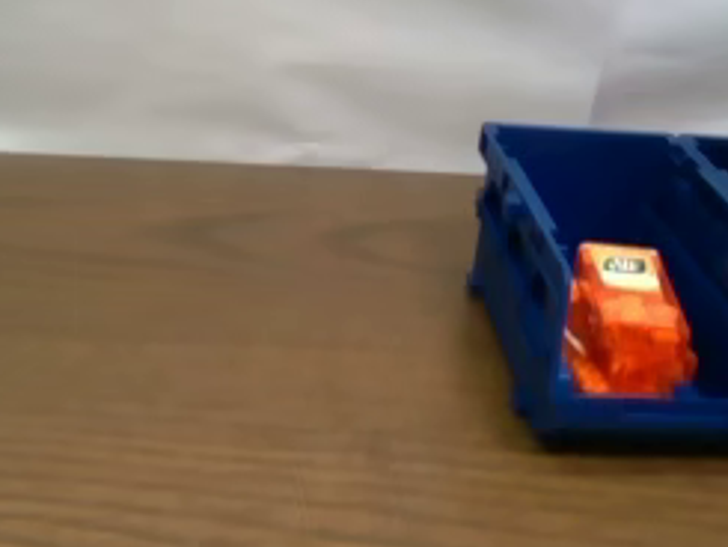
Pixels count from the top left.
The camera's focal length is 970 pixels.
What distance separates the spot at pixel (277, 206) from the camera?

around 585 mm

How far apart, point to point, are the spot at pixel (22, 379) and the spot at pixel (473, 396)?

around 201 mm

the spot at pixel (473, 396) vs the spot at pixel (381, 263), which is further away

the spot at pixel (381, 263)

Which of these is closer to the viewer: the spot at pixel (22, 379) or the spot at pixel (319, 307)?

the spot at pixel (22, 379)

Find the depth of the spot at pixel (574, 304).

around 423 mm

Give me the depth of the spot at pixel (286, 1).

around 586 mm

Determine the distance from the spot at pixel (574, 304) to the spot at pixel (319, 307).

around 131 mm

